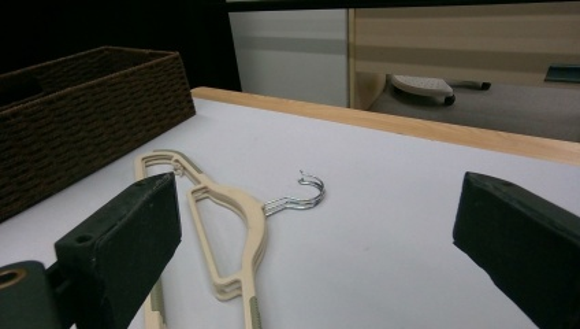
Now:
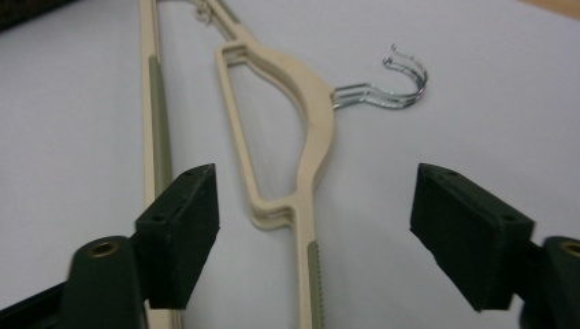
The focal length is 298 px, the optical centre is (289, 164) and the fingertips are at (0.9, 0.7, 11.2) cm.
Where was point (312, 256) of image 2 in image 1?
[254, 307]
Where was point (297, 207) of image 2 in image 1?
[242, 278]
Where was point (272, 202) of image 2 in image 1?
[226, 278]
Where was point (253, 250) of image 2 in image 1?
[218, 316]
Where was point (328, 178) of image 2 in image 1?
[265, 259]
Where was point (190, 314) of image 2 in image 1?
out of view
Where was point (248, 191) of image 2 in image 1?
[211, 274]
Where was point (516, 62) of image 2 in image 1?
[380, 166]
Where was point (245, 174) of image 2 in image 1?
[209, 265]
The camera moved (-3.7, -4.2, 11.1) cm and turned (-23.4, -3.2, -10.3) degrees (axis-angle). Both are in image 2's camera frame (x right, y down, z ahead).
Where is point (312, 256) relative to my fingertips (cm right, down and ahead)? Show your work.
Match in image 1: (254, 307)
Lens distortion: small
Corrected for the turn = (254, 307) rotated by (23.4, 3.2, 10.3) degrees = (261, 170)
Disparity in y = 170 - 256 = -86 px
Pixels from centre = 170 - 164 = 6 px
Depth = (focal length * move down - pixels from centre * move ahead) / disparity = (298 * (-4.2) - 6 * 11.1) / (-86) = (-1251.6 - 66.6) / (-86) = -1318.2 / (-86) = 15.3 cm
Right of the camera = (x - centre x) * depth / focal length = (312 - 289) * 15.3 / 298 = 1.2 cm
Down from the camera = (y - centre y) * depth / focal length = (256 - 164) * 15.3 / 298 = 4.7 cm
Offset = (right, down, depth) - fingertips = (1.2, 4.7, 15.3) - (0.9, 0.7, 11.2) = (0.3, 4.0, 4.1) cm
Is that point where the fingertips would close? no
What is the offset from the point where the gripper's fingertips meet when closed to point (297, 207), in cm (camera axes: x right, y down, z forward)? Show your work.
Match in image 1: (242, 278)
Lens distortion: small
Corrected for the turn = (242, 278) rotated by (23.4, 3.2, 10.3) degrees = (254, 143)
Disparity in y = 143 - 207 = -64 px
Pixels from centre = 143 - 164 = -21 px
Depth = (focal length * move down - pixels from centre * move ahead) / disparity = (298 * (-4.2) - (-21) * 11.1) / (-64) = (-1251.6 - (-233.1)) / (-64) = -1018.5 / (-64) = 15.9 cm
Right of the camera = (x - centre x) * depth / focal length = (297 - 289) * 15.9 / 298 = 0.4 cm
Down from the camera = (y - centre y) * depth / focal length = (207 - 164) * 15.9 / 298 = 2.3 cm
Offset = (right, down, depth) - fingertips = (0.4, 2.3, 15.9) - (0.9, 0.7, 11.2) = (-0.5, 1.6, 4.7) cm
Is that point where the fingertips would close? no
